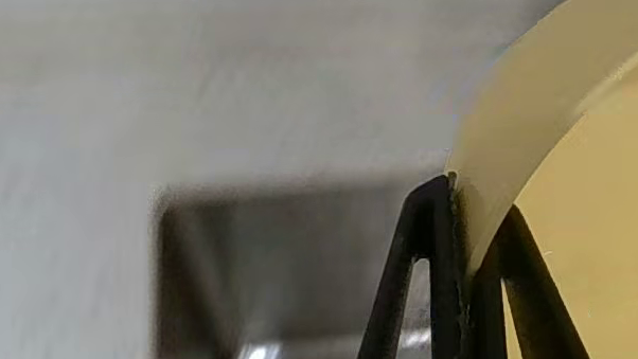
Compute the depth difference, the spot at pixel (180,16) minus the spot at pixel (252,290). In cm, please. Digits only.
-6.4
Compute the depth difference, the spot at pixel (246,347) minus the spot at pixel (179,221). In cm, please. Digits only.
16.2
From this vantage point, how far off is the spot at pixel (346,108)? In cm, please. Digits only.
42.4
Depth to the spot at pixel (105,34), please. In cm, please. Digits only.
42.0
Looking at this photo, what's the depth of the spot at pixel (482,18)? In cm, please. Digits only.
44.5
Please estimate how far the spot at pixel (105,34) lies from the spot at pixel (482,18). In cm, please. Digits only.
22.8
